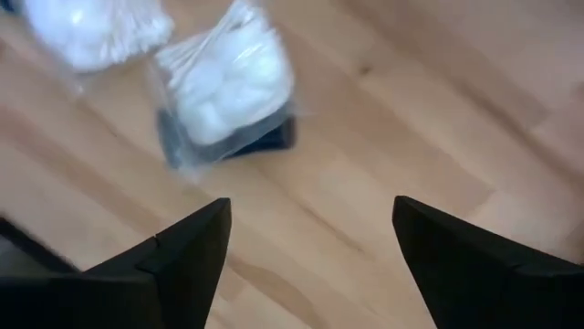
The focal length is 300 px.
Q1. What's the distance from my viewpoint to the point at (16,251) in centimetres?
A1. Around 27.3 centimetres.

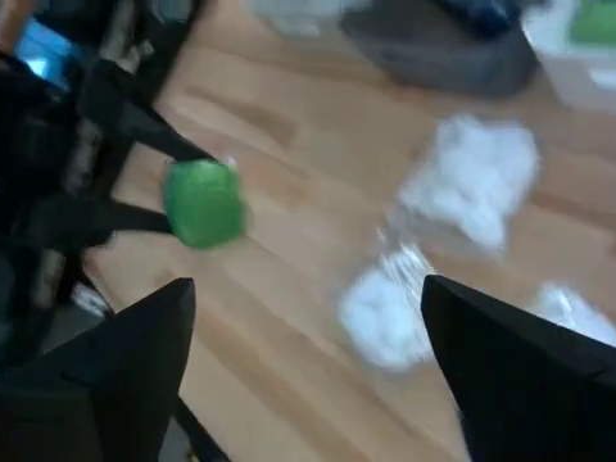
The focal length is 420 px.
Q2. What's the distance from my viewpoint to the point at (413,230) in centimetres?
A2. Around 34.5 centimetres.

